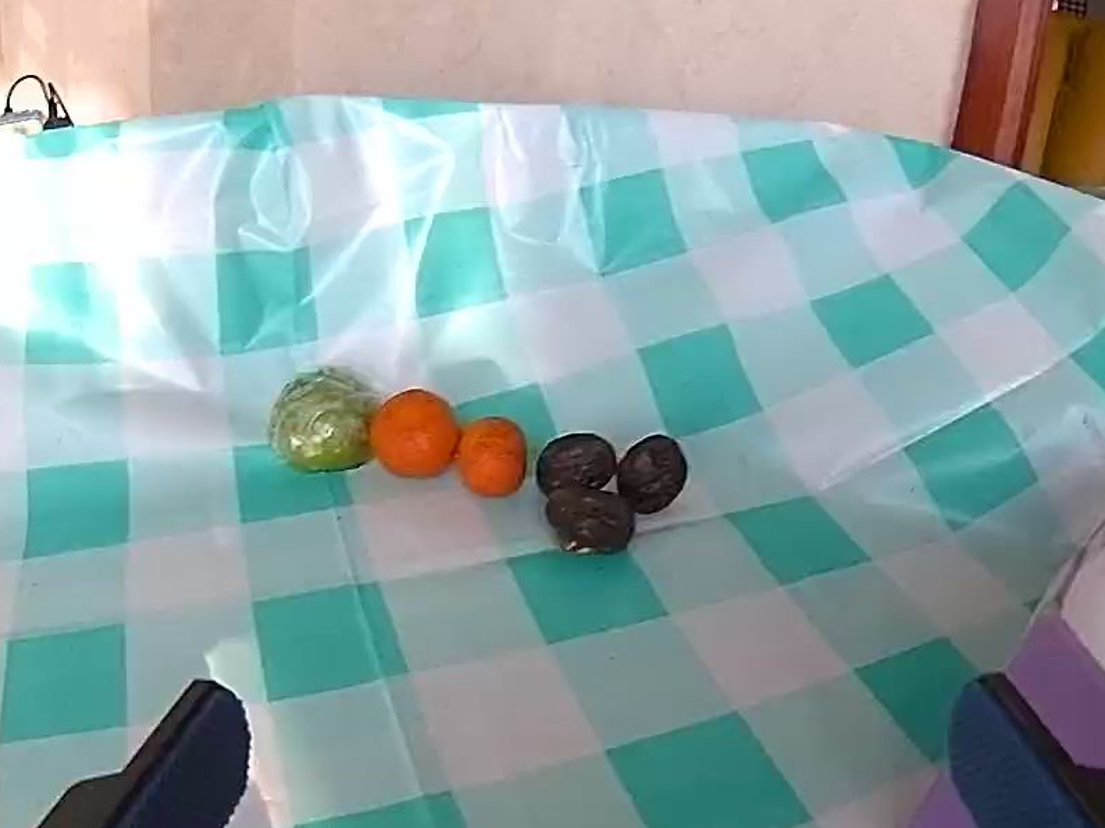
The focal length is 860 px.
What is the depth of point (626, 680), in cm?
32.5
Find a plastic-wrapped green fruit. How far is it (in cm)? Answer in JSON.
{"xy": [323, 416], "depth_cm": 40.6}
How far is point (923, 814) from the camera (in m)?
0.25
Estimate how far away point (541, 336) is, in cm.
47.8
